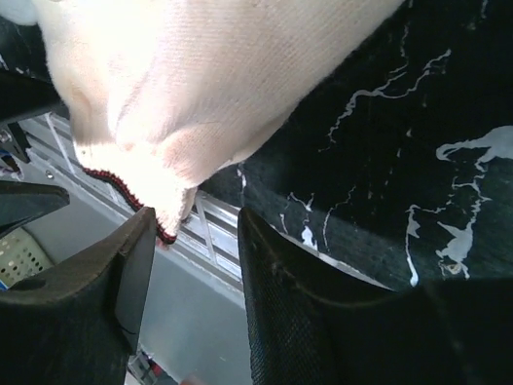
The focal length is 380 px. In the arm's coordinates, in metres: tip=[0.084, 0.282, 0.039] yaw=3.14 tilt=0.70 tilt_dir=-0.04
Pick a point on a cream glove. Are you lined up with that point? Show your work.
Cream glove: pixel (190, 35)
Going straight down, the gripper lands at: (238, 173)
Error right in the picture ≈ -0.007 m
Error up in the picture ≈ 0.070 m
Picture right, in the arm's axes = (cos(yaw), sin(yaw)) = (cos(3.14), sin(3.14)) = (-1.000, 0.002)
Picture up, in the arm's axes = (-sin(yaw), cos(yaw)) = (-0.002, -1.000)
Move = error right · picture right + error up · picture up = -0.007 · (-1.000, 0.002) + 0.070 · (-0.002, -1.000) = (0.007, -0.070) m
Goal = tip + move = (0.084, 0.282) + (0.007, -0.070) = (0.091, 0.212) m
Length of the move = √(0.007² + (-0.070)²) = 0.070 m
Lined up (within 0.02 m)? 0.070 ≥ 0.02, so no
